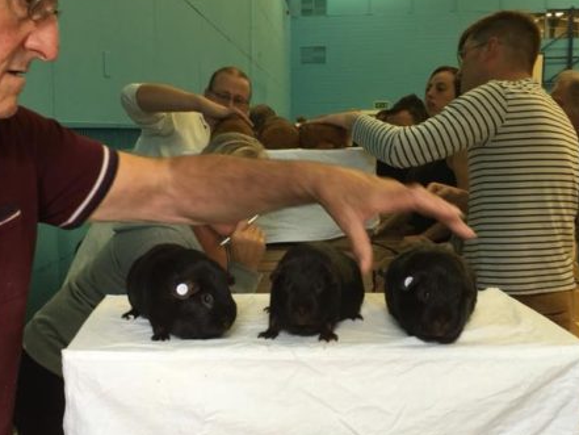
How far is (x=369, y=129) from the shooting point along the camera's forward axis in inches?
83.2

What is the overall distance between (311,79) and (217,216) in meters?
16.3

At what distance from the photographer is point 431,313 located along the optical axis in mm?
1080

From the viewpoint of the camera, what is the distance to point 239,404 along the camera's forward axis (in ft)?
3.44

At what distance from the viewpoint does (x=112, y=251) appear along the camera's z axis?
5.25ft

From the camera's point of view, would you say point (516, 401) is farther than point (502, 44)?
No

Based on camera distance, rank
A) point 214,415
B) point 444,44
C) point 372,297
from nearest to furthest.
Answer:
point 214,415 → point 372,297 → point 444,44

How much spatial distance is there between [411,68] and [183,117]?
14806 millimetres

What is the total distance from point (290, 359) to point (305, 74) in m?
16.6

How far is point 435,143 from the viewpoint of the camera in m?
1.99

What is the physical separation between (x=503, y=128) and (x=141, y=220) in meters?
1.23

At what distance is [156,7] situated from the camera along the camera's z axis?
425cm

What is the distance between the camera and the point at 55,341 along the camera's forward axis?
1.68 m

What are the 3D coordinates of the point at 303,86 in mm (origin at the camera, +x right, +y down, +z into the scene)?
(347, -3286, 17304)

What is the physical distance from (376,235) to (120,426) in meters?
2.17

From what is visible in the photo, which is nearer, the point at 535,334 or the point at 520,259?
the point at 535,334

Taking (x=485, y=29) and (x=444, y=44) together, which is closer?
(x=485, y=29)

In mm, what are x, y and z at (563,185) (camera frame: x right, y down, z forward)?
(832, -95, 2162)

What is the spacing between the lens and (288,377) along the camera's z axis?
3.45 ft

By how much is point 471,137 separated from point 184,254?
3.76 feet

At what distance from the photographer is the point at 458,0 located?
16590 mm

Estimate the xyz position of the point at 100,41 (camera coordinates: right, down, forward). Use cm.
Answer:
(-87, -81, 311)

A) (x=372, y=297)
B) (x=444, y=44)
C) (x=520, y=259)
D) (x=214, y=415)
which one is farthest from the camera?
(x=444, y=44)
